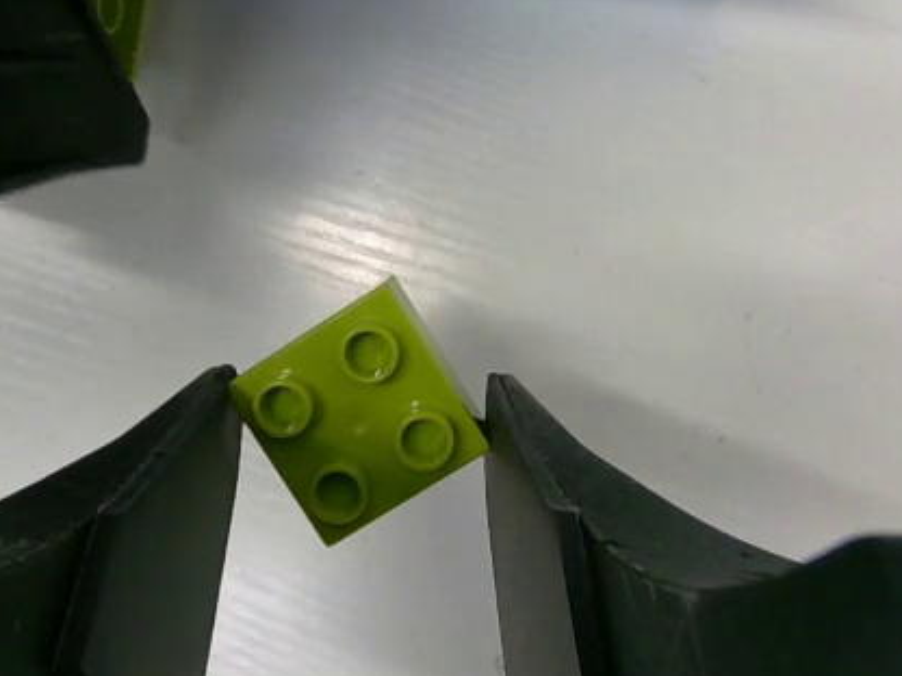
the yellow-green brick at pixel (x=358, y=410) grasp width (meters) = 0.031
